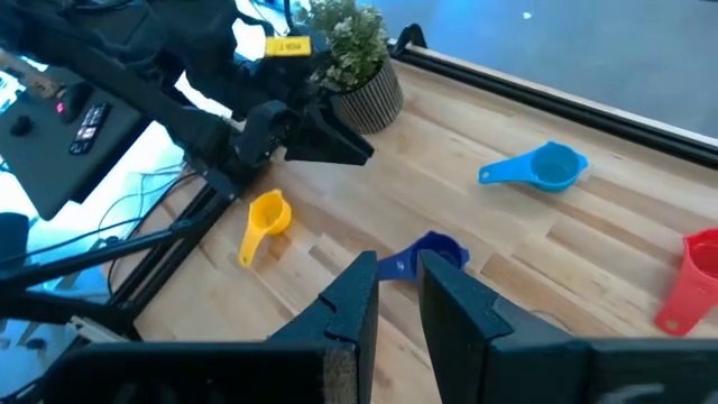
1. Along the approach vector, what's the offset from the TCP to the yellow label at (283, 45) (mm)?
In the pointing direction, the distance still to close between the jaws and the yellow label at (283, 45) is 267 mm.
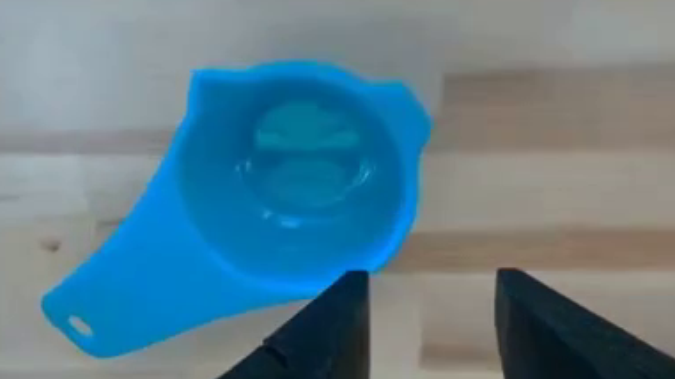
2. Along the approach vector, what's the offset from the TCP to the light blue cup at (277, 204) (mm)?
In the pointing direction, the distance still to close between the jaws and the light blue cup at (277, 204) is 62 mm.
